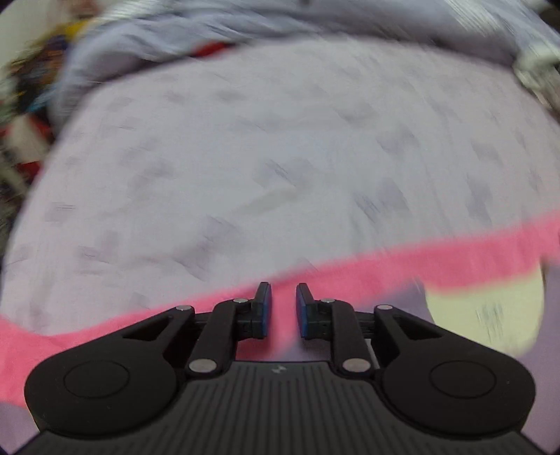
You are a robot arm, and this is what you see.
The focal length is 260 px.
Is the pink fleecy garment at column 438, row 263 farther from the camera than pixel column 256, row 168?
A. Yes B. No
B
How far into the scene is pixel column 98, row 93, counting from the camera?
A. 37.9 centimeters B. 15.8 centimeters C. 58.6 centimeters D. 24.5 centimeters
A
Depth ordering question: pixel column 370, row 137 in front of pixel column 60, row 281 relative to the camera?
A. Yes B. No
B
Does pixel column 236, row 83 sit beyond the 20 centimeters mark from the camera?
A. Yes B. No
A
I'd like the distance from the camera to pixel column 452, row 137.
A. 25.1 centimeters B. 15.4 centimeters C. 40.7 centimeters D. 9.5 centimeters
A
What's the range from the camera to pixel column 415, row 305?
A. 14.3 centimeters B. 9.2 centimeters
A
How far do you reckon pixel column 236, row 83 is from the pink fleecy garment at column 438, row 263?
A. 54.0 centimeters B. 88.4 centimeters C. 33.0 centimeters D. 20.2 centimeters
C
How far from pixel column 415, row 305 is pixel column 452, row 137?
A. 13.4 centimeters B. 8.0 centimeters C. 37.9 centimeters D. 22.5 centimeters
D
